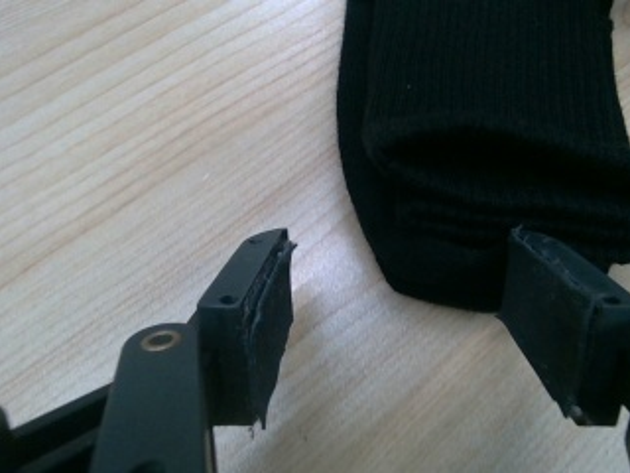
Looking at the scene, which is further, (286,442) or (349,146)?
(349,146)

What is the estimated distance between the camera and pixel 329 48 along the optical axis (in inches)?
6.19

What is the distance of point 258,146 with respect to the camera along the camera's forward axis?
0.468ft

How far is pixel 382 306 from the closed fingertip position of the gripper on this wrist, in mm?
14

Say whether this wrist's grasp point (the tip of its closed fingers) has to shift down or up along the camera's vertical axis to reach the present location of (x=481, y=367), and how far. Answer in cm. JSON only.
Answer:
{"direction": "down", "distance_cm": 2.8}

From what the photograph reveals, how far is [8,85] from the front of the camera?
0.159 metres

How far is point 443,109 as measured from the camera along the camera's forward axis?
0.382 ft

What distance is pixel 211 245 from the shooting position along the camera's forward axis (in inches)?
5.13

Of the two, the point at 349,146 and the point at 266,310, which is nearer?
the point at 266,310

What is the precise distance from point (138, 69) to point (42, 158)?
0.044 meters

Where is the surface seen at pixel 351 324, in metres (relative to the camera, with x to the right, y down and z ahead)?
(0.010, 0.024, 0.118)

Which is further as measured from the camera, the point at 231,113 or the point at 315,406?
the point at 231,113

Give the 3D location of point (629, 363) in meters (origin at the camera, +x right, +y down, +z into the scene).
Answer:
(0.050, 0.020, 0.064)

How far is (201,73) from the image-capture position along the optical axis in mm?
156

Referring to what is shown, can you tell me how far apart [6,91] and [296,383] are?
0.143m

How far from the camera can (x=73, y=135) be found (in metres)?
0.149

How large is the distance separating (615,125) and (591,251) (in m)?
0.044

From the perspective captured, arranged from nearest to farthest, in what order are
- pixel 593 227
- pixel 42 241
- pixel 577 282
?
1. pixel 577 282
2. pixel 593 227
3. pixel 42 241

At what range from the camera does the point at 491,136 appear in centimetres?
9.7

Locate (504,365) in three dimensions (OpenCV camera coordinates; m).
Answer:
(0.051, 0.035, 0.110)

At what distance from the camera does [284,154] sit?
0.462 ft

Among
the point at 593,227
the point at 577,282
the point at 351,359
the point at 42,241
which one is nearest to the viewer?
the point at 577,282

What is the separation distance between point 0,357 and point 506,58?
0.558 feet

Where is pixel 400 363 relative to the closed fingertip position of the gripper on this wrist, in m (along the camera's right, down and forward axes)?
(0.003, 0.027, 0.001)

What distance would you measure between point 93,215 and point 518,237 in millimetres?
122

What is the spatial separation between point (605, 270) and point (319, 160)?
0.087m

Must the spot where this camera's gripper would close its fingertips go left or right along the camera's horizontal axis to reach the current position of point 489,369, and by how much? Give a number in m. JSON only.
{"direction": "right", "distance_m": 0.027}
